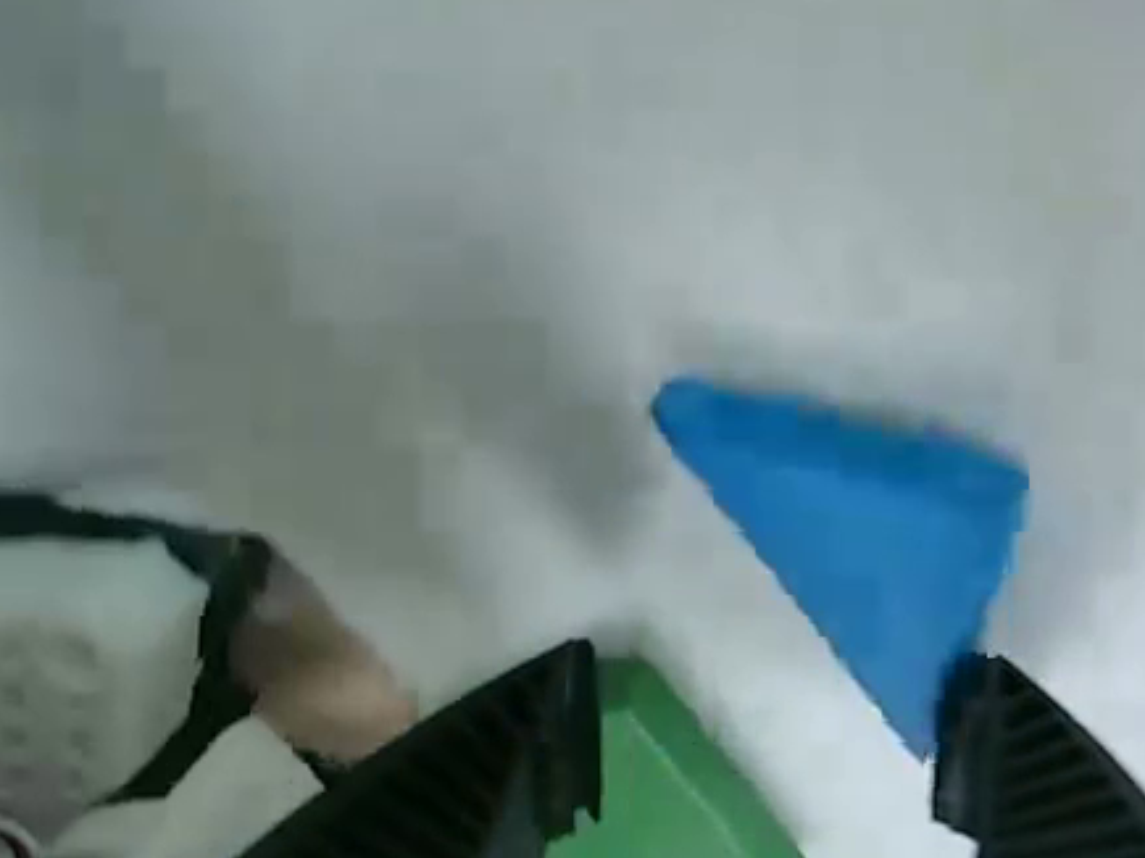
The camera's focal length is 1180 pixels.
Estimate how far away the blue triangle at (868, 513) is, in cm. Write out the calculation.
Real size: about 2.1 cm
Opposite edges: (782, 582), (962, 440)
Size in pixels = sqrt((962 - 782)^2 + (582 - 440)^2) = 229 px
Depth = focal length * real size / size in pixels = 1180 * 2.1 / 229 = 10.8 cm
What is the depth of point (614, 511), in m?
0.124
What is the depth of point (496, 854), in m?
0.098
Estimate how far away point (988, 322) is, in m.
0.102
